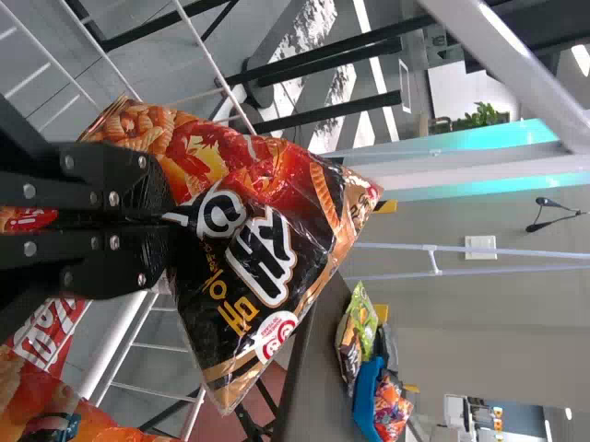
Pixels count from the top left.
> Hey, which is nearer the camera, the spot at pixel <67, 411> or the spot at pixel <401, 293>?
The spot at pixel <67, 411>.
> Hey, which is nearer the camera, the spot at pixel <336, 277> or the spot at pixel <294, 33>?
The spot at pixel <336, 277>.
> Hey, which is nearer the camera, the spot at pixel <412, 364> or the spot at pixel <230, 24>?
The spot at pixel <412, 364>.
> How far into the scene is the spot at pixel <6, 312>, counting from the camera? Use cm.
Around 10 cm.
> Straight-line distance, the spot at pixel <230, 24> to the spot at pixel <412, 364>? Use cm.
Around 206 cm.
